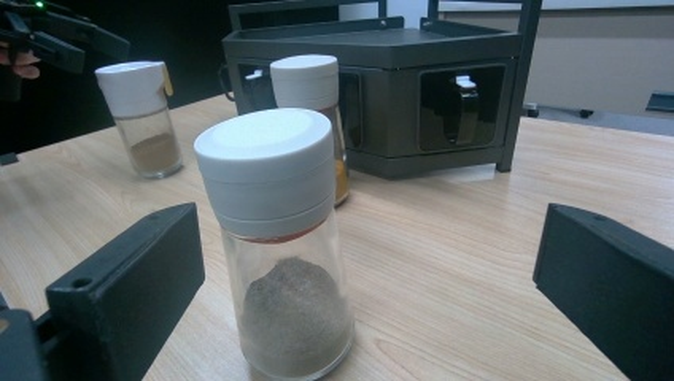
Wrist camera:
Estimate how far from the lens pixel (29, 56) is.
A. 39.8cm
B. 72.1cm
-> A. 39.8cm
Seen from the camera, which is farther off, pixel (455, 121) or pixel (452, 257)?
A. pixel (452, 257)
B. pixel (455, 121)
-> B. pixel (455, 121)
For this image, determine the depth of pixel (188, 42).
A. 202.8cm
B. 118.1cm
-> B. 118.1cm
Could you tell me how far apart pixel (455, 121) and pixel (452, 257) really are?
A. 91.7cm
B. 49.8cm
C. 27.0cm
D. 14.7cm
-> D. 14.7cm
Hey, which is nearer the camera, pixel (382, 24) or pixel (239, 275)?
A. pixel (239, 275)
B. pixel (382, 24)
-> A. pixel (239, 275)
What's the camera's distance to pixel (337, 281)?
A. 7.1cm
B. 11.5cm
C. 18.5cm
-> C. 18.5cm
So how far is pixel (29, 56) from pixel (337, 281)?
A. 4.9cm
B. 21.8cm
C. 10.3cm
D. 46.2cm
-> D. 46.2cm
